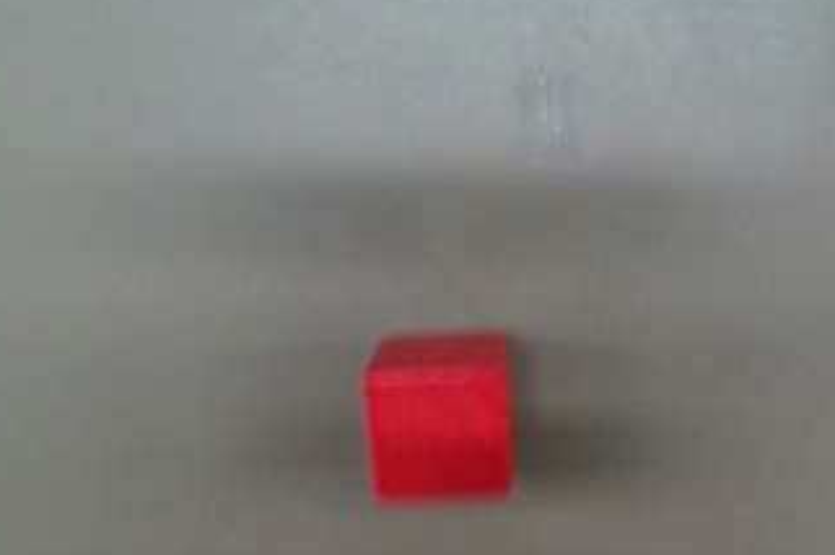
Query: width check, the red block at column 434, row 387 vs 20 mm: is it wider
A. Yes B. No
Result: A. Yes
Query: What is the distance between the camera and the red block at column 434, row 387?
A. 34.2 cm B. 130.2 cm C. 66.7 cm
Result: A. 34.2 cm
